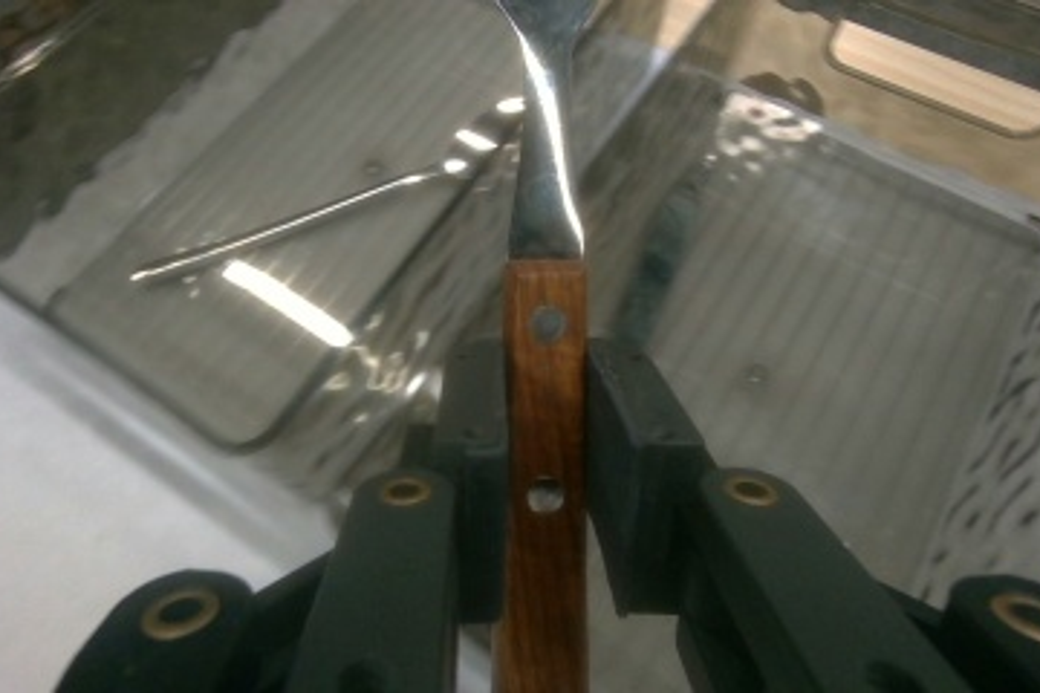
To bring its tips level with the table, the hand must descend 12 centimetres.
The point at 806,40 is 3 centimetres above the table.
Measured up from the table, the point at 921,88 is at 3 centimetres.
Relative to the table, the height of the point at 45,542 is 0 centimetres.
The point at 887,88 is 3 centimetres above the table.
